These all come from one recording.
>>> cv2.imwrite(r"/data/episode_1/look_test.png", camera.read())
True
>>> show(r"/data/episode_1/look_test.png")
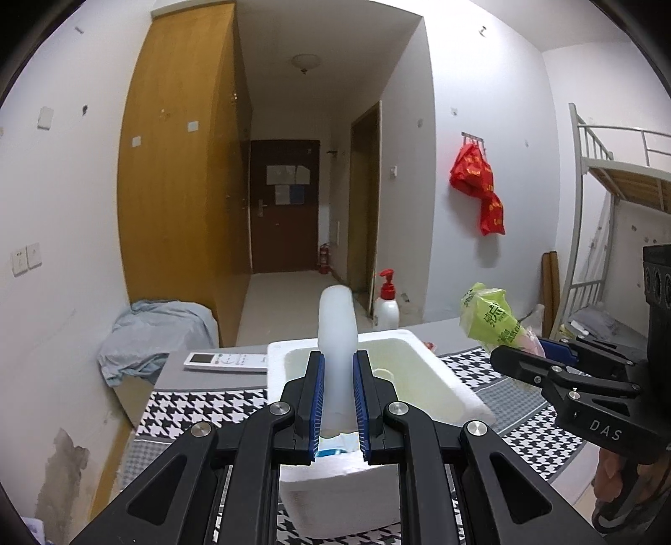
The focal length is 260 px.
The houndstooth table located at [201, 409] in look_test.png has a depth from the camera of 361 mm.
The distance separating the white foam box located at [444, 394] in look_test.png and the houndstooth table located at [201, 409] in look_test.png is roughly 375 mm.
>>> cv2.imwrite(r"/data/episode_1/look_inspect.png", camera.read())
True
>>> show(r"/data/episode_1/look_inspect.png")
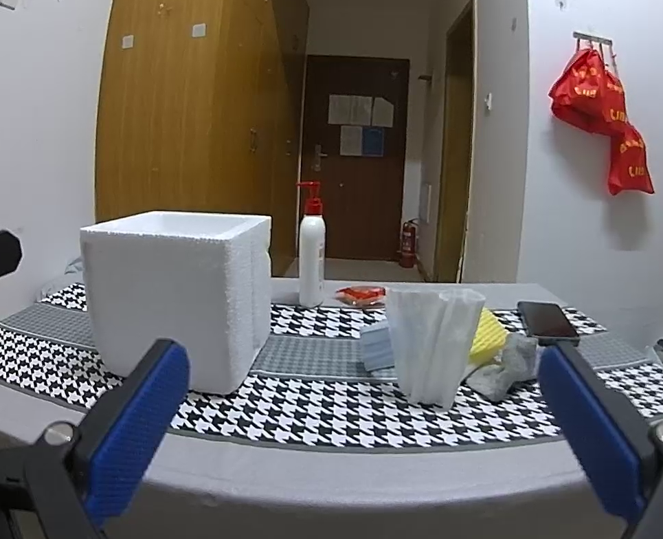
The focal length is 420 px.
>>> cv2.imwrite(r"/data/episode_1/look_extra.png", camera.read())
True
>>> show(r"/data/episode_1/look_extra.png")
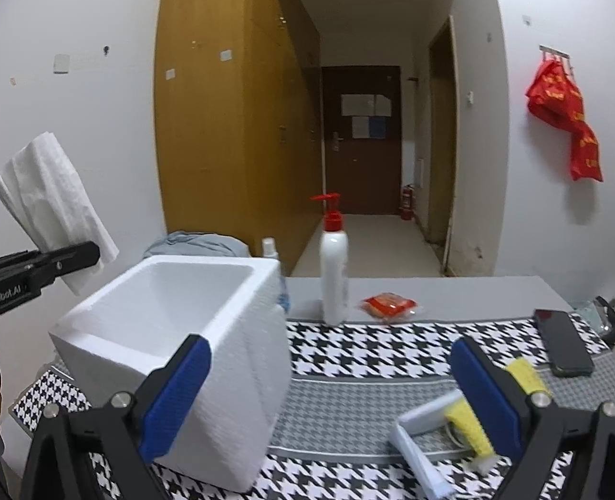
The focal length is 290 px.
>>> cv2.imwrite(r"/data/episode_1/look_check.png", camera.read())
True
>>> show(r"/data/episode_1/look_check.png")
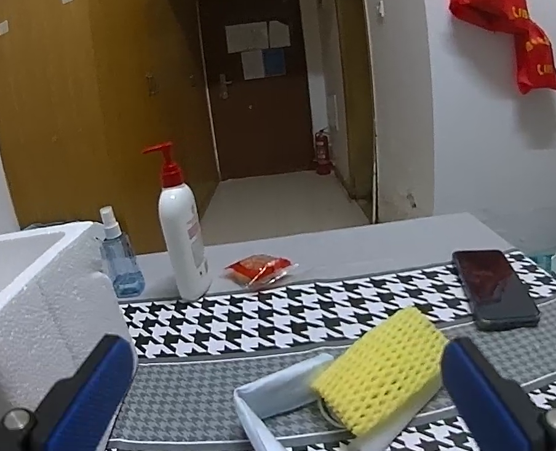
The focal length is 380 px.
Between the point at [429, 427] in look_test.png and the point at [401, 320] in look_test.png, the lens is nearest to the point at [429, 427] in look_test.png.
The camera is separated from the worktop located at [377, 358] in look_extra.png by 369 mm.
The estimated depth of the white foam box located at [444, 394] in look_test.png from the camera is 212 mm.
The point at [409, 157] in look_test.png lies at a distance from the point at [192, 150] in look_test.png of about 1371 mm.
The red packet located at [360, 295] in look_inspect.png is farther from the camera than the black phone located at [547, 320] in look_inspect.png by 104 mm.
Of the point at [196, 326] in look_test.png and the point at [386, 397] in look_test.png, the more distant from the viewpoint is the point at [196, 326] in look_test.png.
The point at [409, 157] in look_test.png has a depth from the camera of 1559 mm.
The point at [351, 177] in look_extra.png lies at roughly 3807 mm from the camera.
